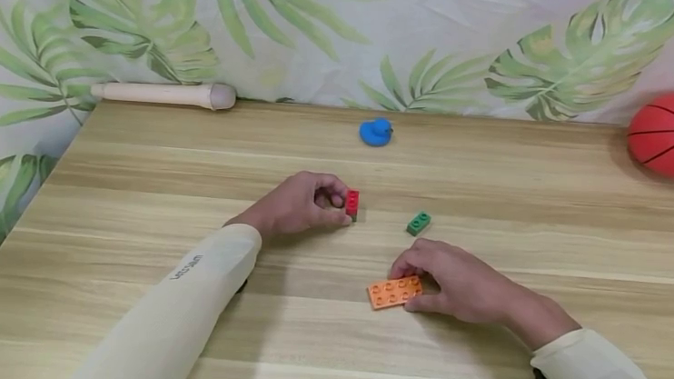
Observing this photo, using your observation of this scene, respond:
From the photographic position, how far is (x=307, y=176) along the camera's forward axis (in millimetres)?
560

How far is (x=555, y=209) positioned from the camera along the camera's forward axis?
2.014 feet

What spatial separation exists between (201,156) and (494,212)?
1.434 feet

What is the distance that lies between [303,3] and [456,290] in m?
0.435

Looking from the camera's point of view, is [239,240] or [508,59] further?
[508,59]

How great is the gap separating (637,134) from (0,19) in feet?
2.934

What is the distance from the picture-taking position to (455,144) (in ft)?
2.240

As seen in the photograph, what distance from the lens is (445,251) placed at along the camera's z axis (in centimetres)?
49.1

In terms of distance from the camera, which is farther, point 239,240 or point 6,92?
point 6,92

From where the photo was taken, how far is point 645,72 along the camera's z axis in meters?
0.610

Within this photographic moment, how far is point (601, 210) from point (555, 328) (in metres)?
0.281

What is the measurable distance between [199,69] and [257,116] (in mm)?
119

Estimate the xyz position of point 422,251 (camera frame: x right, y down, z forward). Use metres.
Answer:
(0.097, 0.079, 0.509)

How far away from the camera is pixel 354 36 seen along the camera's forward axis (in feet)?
1.964

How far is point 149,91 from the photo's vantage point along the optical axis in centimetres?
70.5

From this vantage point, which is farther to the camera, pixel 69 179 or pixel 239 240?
pixel 69 179

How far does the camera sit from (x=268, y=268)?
1.841 feet

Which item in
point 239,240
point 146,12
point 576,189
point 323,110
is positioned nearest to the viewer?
point 239,240

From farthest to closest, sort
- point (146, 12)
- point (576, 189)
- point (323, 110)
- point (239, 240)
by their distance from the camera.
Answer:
1. point (323, 110)
2. point (576, 189)
3. point (146, 12)
4. point (239, 240)

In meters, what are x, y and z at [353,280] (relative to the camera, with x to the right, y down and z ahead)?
(0.021, 0.122, 0.546)

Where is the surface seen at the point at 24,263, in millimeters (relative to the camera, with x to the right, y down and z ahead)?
(-388, 101, 567)

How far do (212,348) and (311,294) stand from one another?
125mm

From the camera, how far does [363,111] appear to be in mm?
733
